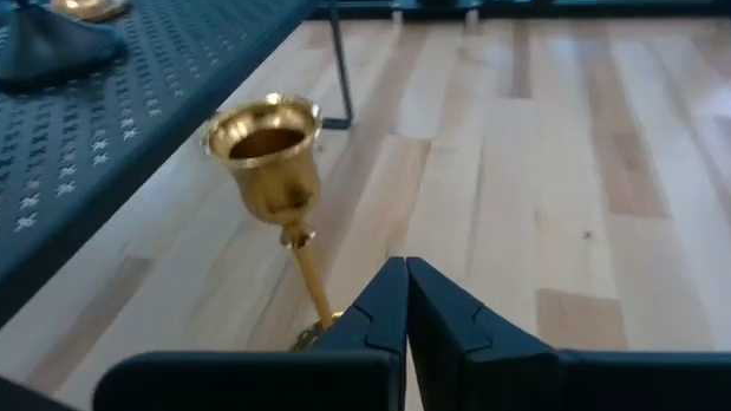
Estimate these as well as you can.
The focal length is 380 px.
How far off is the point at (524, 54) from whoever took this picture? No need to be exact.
I'd say 56 cm.
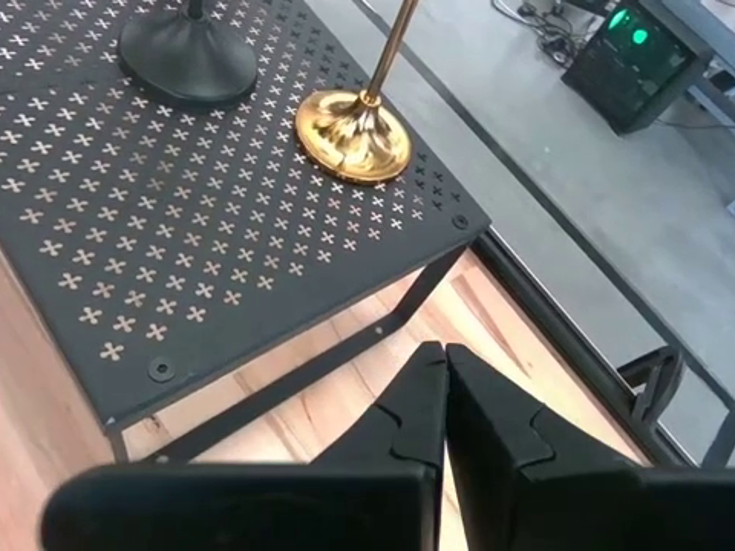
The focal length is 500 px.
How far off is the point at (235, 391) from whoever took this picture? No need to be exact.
I'd say 32 cm.
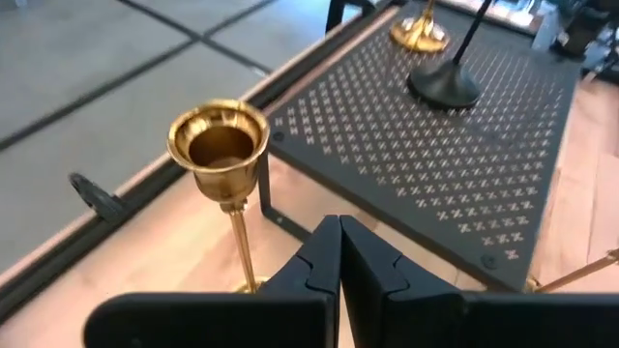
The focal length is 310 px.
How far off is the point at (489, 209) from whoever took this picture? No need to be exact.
I'd say 23 cm.
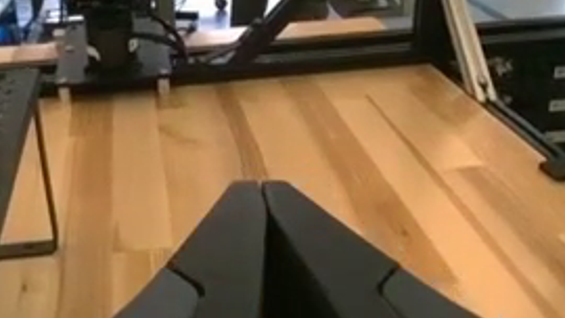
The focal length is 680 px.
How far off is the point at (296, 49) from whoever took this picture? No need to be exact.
I'd say 86 cm.
